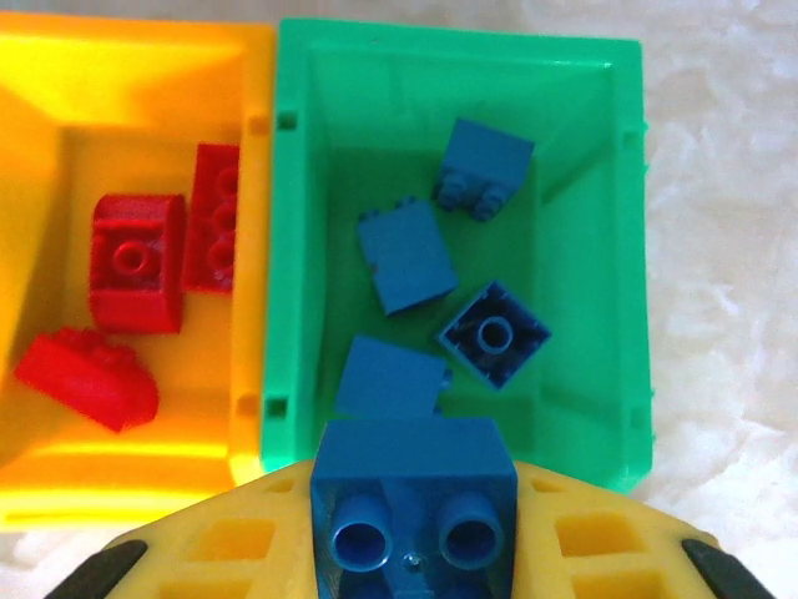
Planning a pinch grasp on the red lego near (95,377): how wide is it? Roughly is fine. 28mm
61mm of clearance, enough for the small blue lego near (494,336)? (yes/no) yes
Can you tell me which is farther away, the larger blue lego near (414,498) or the small blue lego near (494,336)? the small blue lego
